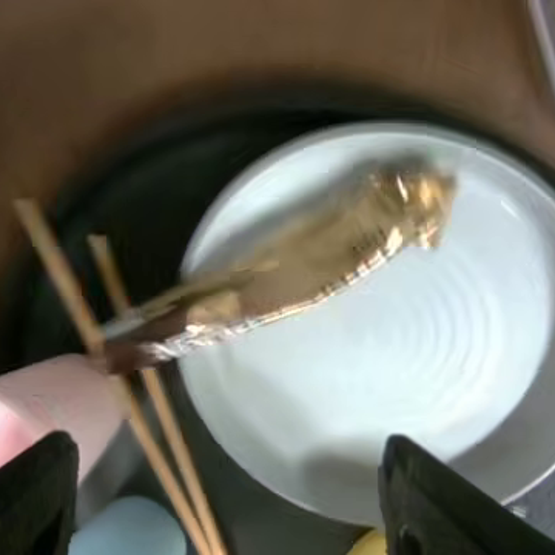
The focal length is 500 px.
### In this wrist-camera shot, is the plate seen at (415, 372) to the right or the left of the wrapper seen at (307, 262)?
right

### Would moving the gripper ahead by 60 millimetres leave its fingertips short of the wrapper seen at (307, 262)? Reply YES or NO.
YES

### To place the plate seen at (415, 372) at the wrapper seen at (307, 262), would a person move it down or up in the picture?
up

